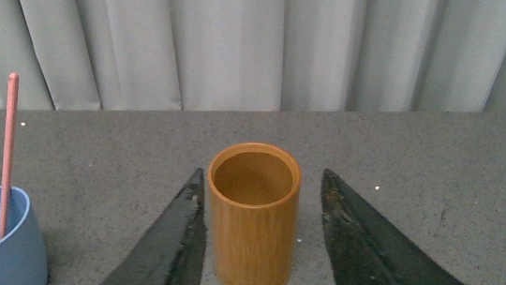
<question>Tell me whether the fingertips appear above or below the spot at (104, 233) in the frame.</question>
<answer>Above</answer>
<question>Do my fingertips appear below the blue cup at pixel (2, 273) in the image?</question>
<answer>No</answer>
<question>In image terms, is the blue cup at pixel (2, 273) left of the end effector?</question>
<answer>Yes</answer>
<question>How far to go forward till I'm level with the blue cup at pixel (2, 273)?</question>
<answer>118 millimeters</answer>
